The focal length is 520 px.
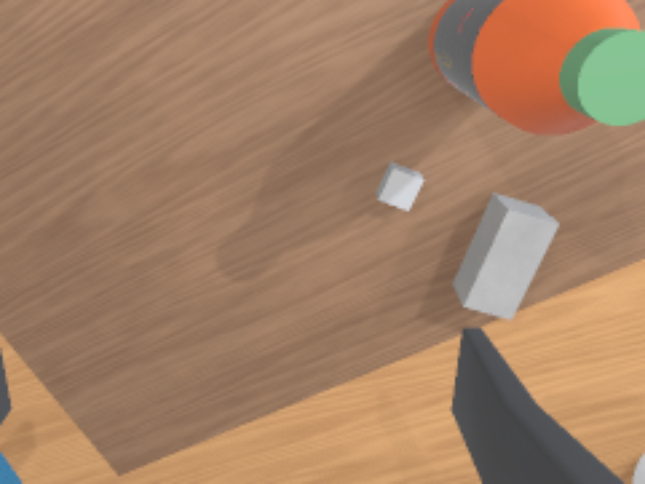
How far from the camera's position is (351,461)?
44.6 cm

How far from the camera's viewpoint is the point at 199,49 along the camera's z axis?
296mm

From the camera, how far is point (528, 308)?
38.4 centimetres

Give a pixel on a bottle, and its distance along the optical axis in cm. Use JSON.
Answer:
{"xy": [552, 54], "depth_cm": 18.0}

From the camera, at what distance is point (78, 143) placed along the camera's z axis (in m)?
0.321

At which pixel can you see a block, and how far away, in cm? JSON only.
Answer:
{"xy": [400, 185], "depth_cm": 32.5}

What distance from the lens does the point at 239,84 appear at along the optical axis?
0.306 meters
